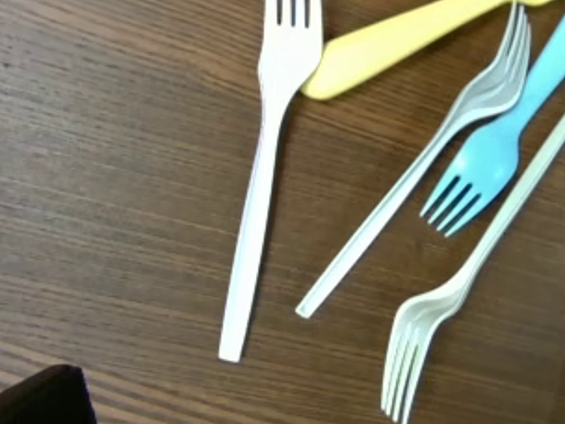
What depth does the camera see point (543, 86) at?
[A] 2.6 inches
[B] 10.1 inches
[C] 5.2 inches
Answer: B
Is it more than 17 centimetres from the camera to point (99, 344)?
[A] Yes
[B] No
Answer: A
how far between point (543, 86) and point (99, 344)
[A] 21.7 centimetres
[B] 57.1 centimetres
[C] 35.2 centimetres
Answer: A
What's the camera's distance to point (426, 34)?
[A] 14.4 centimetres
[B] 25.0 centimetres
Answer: B
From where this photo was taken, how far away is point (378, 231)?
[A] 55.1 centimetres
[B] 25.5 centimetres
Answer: B
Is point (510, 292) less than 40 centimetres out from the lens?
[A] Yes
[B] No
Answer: A
